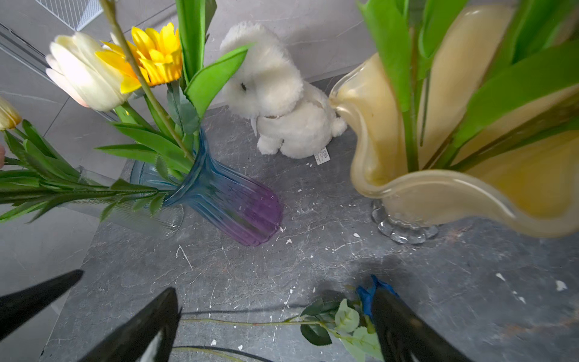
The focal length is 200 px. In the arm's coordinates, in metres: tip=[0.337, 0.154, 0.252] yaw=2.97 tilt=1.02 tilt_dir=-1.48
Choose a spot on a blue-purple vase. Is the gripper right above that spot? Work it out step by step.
Blue-purple vase: pixel (225, 201)
Going straight down, the gripper lands at: (342, 300)
Offset right in the picture ~ -0.114 m
Offset up in the picture ~ 0.102 m
Picture right, in the arm's axes = (cos(yaw), sin(yaw)) = (cos(2.97), sin(2.97)) = (-0.985, 0.171)
Picture up, in the arm's axes = (-sin(yaw), cos(yaw)) = (-0.171, -0.985)
Move = offset right * picture right + offset up * picture up = -0.114 * (-0.985, 0.171) + 0.102 * (-0.171, -0.985) = (0.095, -0.120) m
Target = tip + move = (0.337, 0.154) + (0.095, -0.120) = (0.432, 0.034) m
Length of the move = sqrt(0.095**2 + (-0.120)**2) = 0.153 m
Lined up (within 0.02 m)? 0.153 >= 0.02, so no
